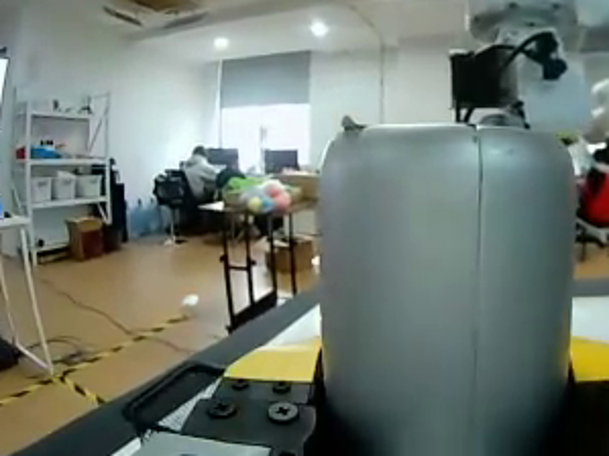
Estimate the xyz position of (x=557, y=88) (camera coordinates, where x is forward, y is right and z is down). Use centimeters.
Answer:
(24.9, 17.1, -9.5)

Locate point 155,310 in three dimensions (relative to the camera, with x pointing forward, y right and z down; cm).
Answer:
(284.1, -105.4, 58.0)

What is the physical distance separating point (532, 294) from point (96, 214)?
17.061 feet

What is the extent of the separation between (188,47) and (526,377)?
584.6 centimetres

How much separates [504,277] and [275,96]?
5.542 meters

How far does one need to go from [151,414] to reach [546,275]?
39.9 centimetres

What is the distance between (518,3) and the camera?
253 mm

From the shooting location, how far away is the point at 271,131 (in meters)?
5.396

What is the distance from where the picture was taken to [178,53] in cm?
535.1

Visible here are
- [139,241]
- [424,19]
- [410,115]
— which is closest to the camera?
[424,19]

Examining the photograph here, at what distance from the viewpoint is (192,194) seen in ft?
16.848

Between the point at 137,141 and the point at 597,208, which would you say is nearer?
the point at 597,208

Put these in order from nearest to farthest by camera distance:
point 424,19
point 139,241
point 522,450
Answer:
point 522,450
point 424,19
point 139,241

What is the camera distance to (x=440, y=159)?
2.66 inches

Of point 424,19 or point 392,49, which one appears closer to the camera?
point 424,19

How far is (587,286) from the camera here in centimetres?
62.3

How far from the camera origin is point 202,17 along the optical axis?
436.7cm

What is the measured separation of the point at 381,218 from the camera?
7.2cm

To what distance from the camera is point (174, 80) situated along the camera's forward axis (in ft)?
17.894

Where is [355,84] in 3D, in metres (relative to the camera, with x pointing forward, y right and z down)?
(4.912, 0.563, -1.694)

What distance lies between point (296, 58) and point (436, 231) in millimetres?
5533

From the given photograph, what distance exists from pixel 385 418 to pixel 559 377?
35 mm

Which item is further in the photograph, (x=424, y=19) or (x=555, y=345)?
(x=424, y=19)
